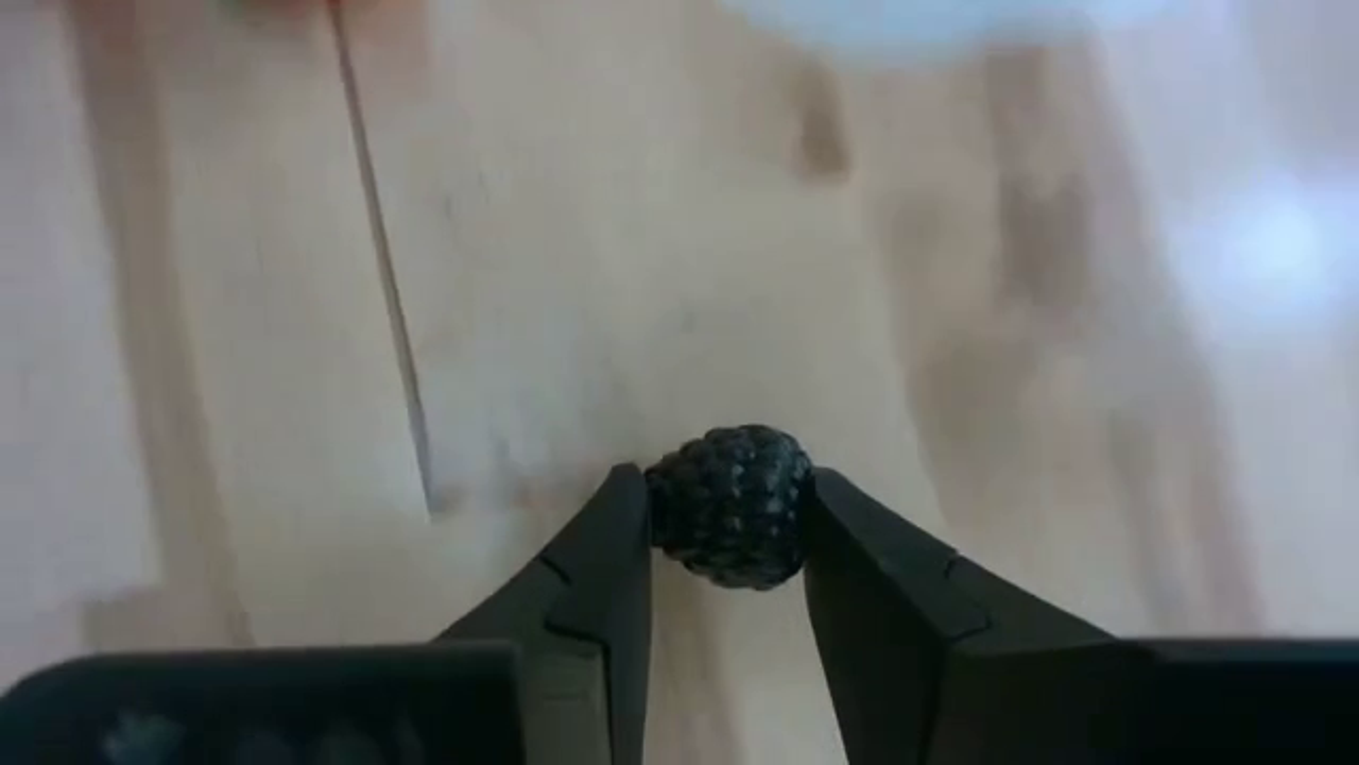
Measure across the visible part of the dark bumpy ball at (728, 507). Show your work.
Real span ≈ 2.3 cm
Edge pixels: (728, 428), (728, 585)
Apparent span = 585 − 428 = 157 px
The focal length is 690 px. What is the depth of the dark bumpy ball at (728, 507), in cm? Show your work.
Distance = focal length × real span / apparent span = 690 × 2.3 / 157 = 10.1 cm
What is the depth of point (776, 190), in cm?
12.8
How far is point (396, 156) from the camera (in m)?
0.122
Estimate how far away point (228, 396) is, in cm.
11.6
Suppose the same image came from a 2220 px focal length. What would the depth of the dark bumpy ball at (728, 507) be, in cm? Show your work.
Distance = focal length × real span / apparent span = 2220 × 2.3 / 157 = 32.5 cm
